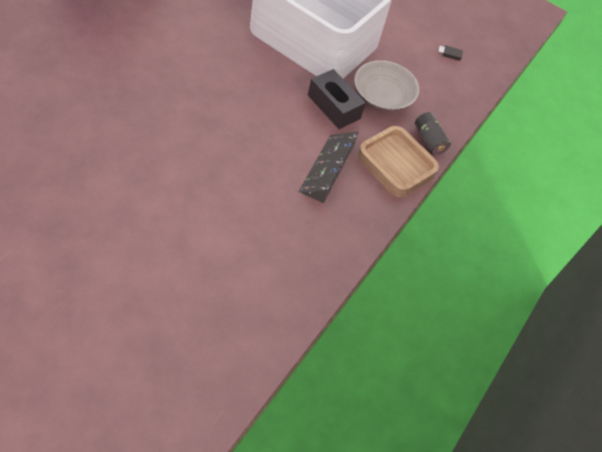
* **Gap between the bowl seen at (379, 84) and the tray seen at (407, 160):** 31 mm
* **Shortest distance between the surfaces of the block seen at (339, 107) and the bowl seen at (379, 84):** 13 mm
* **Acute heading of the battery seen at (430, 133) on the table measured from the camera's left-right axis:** 69 deg
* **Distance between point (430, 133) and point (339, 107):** 146 mm
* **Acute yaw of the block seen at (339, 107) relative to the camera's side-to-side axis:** 53 deg
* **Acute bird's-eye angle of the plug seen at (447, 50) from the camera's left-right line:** 14 deg
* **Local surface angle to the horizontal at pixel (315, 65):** 90 deg
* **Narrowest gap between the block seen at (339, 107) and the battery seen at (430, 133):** 83 mm
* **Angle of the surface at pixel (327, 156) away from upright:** 52 deg
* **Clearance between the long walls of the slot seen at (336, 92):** 23 mm
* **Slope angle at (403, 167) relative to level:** 0 deg
